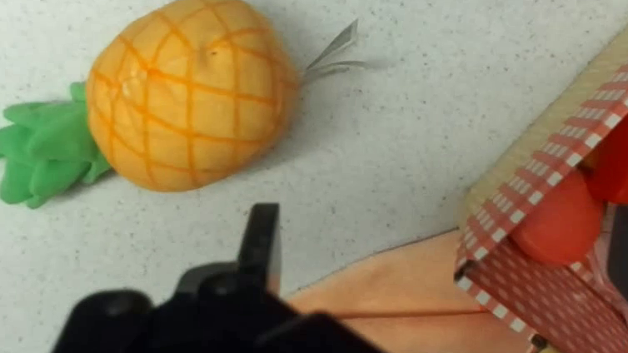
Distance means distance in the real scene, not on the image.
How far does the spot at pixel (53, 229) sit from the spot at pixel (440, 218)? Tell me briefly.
I'd say 221 mm.

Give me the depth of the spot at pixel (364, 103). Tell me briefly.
It's 335 mm away.

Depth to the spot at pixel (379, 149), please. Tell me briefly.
I'd estimate 344 mm.

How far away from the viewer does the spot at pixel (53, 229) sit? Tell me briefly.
Its depth is about 349 mm.

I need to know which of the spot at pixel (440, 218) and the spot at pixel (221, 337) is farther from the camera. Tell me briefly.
Looks like the spot at pixel (440, 218).

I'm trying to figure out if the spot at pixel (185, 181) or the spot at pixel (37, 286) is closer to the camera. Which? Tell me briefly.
The spot at pixel (185, 181) is closest.

